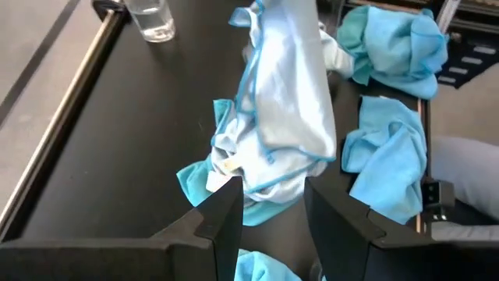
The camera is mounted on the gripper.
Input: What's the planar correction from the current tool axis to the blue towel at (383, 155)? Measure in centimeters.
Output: The gripper should go 23 cm right and 12 cm down.
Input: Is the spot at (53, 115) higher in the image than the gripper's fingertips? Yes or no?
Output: Yes.
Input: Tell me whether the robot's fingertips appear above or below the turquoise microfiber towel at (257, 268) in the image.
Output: The robot's fingertips appear above the turquoise microfiber towel at (257, 268) in the image.
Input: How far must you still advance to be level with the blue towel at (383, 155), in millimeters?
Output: 328 mm in the pointing direction.
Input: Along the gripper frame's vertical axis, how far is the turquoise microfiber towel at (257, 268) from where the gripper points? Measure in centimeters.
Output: You'd move 27 cm down.
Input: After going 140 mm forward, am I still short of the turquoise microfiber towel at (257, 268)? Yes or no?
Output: Yes.
